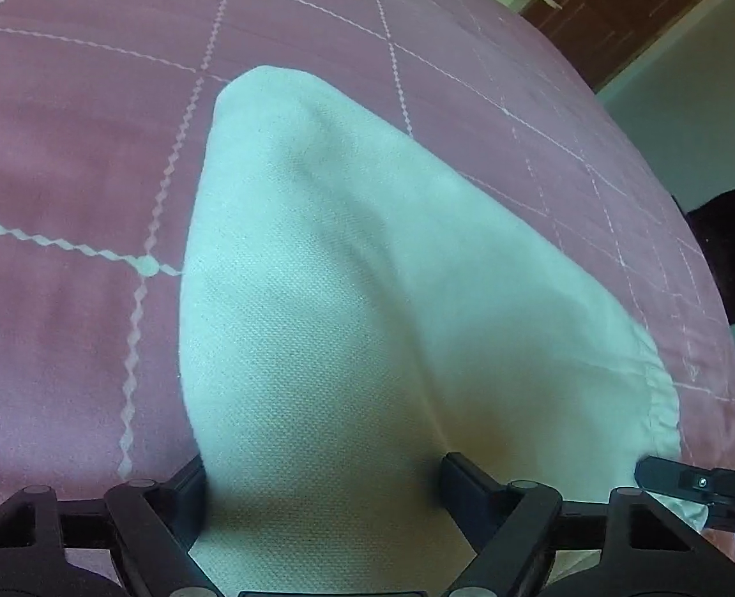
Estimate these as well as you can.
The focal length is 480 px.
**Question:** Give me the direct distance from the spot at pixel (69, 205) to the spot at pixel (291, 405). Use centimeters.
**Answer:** 13.4 centimeters

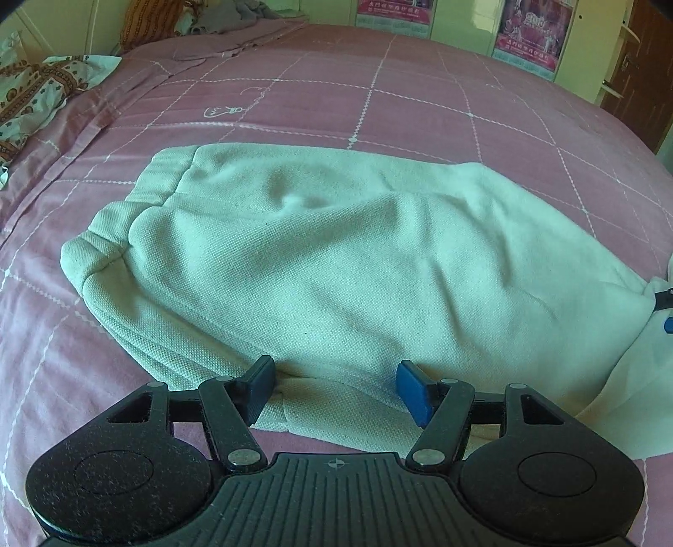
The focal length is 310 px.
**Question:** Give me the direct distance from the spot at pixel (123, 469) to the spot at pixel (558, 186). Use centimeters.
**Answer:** 45.3 centimeters

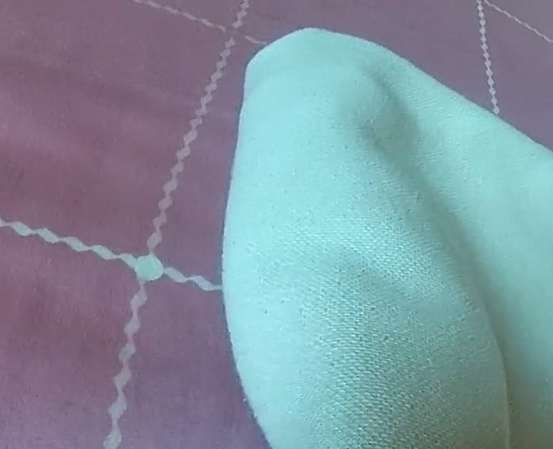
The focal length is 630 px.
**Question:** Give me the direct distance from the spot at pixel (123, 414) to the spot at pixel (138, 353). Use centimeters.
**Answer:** 2.1 centimeters

